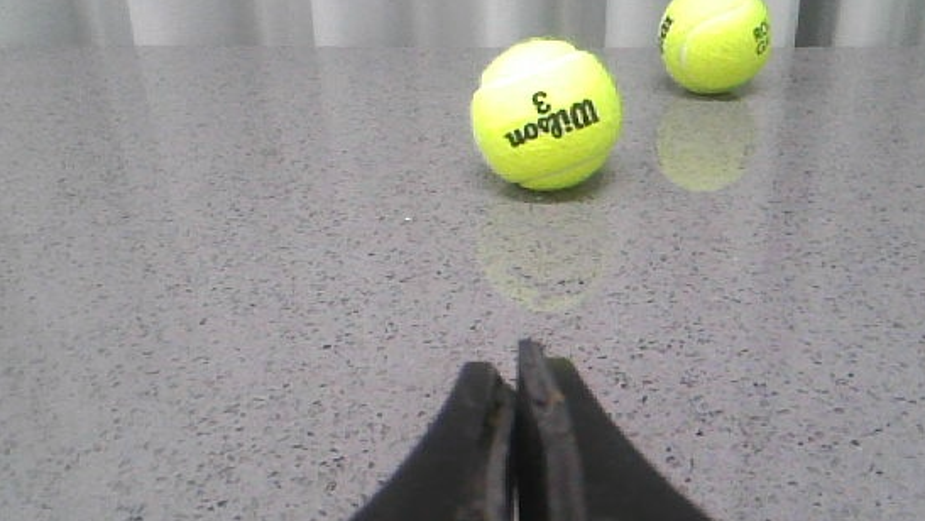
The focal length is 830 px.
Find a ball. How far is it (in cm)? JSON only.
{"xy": [547, 112], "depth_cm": 34.9}
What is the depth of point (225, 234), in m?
0.34
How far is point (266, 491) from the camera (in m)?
0.21
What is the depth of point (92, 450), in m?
0.23
